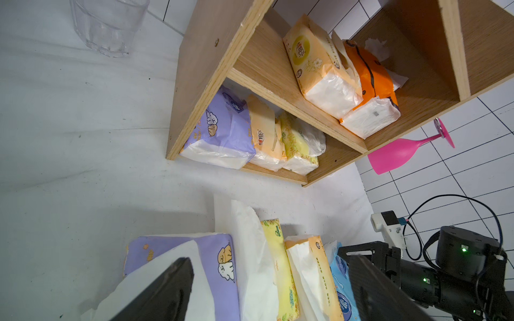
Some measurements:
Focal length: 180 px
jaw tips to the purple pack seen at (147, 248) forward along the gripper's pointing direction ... 48 mm
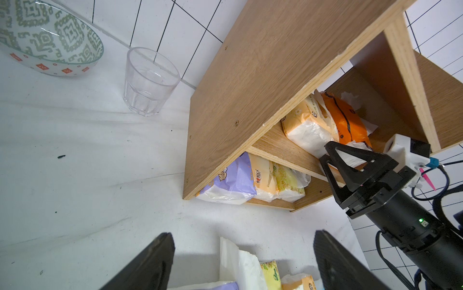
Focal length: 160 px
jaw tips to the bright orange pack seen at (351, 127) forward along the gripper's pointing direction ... 232 mm
